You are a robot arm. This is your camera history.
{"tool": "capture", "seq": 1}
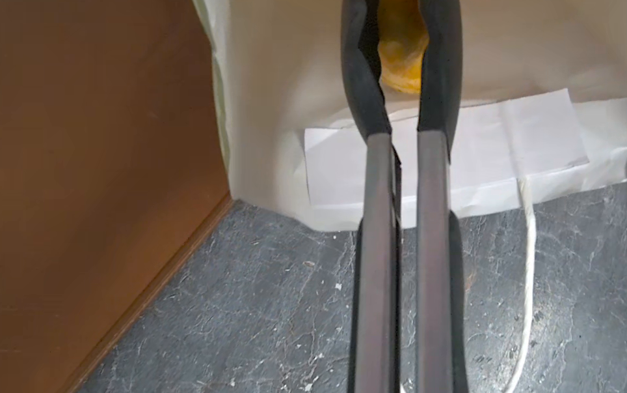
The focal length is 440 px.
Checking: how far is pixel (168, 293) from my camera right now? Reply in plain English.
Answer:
In camera coordinates, pixel (168, 293) has a depth of 310 millimetres.
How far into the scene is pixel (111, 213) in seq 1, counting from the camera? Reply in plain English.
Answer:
The range from the camera to pixel (111, 213) in seq 1 is 317 millimetres.
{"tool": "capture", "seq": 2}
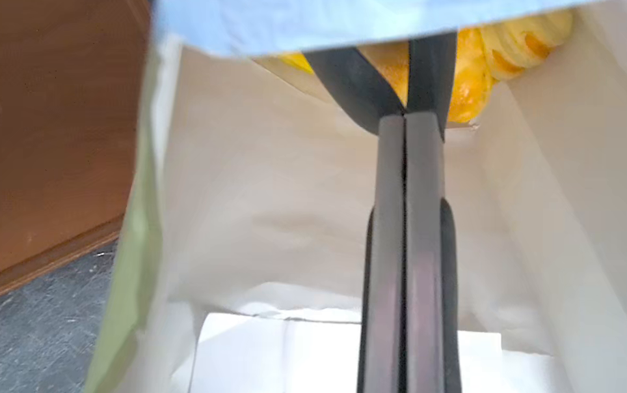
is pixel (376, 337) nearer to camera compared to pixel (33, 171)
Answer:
yes
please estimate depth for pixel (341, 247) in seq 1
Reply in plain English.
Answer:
The estimated depth of pixel (341, 247) in seq 1 from the camera is 309 millimetres.
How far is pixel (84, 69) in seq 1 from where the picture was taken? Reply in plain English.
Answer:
Measured from the camera, pixel (84, 69) in seq 1 is 335 millimetres away.
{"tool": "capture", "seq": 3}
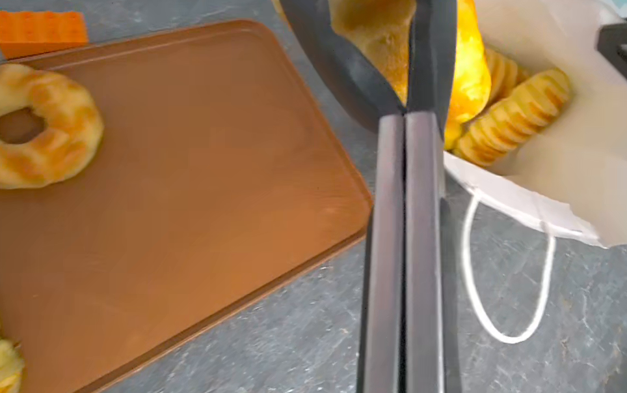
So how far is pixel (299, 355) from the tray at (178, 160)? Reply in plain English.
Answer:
The real-world distance between pixel (299, 355) and the tray at (178, 160) is approximately 201 millimetres.
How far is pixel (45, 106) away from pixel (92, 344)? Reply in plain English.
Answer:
From pixel (45, 106) to pixel (92, 344) it is 186 millimetres.
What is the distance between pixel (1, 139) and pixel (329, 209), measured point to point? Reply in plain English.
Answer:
Pixel (1, 139) and pixel (329, 209) sit about 272 millimetres from each other.
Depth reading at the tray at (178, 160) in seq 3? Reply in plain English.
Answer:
The camera is separated from the tray at (178, 160) in seq 3 by 442 millimetres.
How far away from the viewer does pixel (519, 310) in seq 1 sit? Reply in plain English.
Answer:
Pixel (519, 310) in seq 1 lies at roughly 293 millimetres from the camera.
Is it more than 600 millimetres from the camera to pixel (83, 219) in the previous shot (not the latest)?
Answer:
no
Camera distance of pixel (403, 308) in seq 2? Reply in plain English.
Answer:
From where the picture was taken, pixel (403, 308) in seq 2 is about 85 millimetres away.
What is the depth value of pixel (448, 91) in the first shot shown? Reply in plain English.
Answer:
From the look of it, pixel (448, 91) in the first shot shown is 113 millimetres from the camera.
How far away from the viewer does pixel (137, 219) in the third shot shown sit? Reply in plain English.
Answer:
The camera is separated from pixel (137, 219) in the third shot shown by 413 millimetres.
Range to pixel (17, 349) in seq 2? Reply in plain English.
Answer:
The camera's distance to pixel (17, 349) in seq 2 comes out to 247 millimetres.
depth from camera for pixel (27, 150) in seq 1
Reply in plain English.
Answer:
The depth at pixel (27, 150) in seq 1 is 327 millimetres.
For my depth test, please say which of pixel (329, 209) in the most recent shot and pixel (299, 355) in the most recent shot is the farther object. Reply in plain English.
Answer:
Measured from the camera, the farther of pixel (329, 209) in the most recent shot and pixel (299, 355) in the most recent shot is pixel (329, 209) in the most recent shot.
